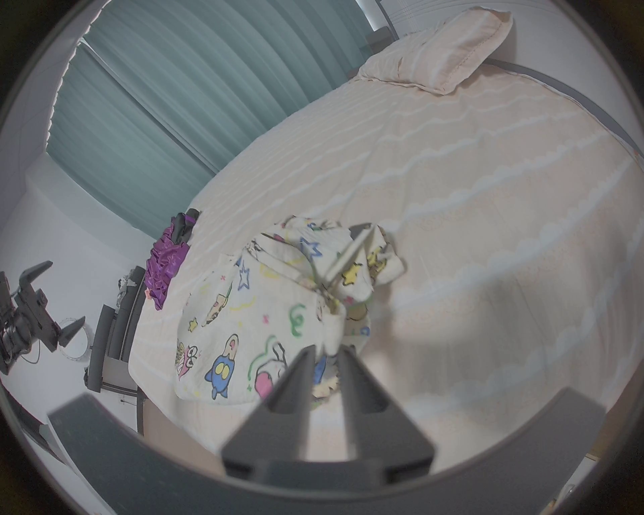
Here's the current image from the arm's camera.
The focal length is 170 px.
please estimate depth for point (x=410, y=376)
I need it in inches. Answer in JSON.
Answer: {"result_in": 3.4}
please estimate depth for point (x=327, y=269)
I need it in inches. Answer in JSON.
Answer: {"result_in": 5.2}
please estimate depth for point (x=302, y=101)
I need it in inches. Answer in JSON.
Answer: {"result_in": 40.9}
please estimate depth for point (x=288, y=166)
I need it in inches. Answer in JSON.
Answer: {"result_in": 14.8}
please estimate depth for point (x=314, y=113)
I need it in inches. Answer in JSON.
Answer: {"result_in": 23.1}
please estimate depth for point (x=312, y=178)
I need it in inches. Answer in JSON.
Answer: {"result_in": 11.1}
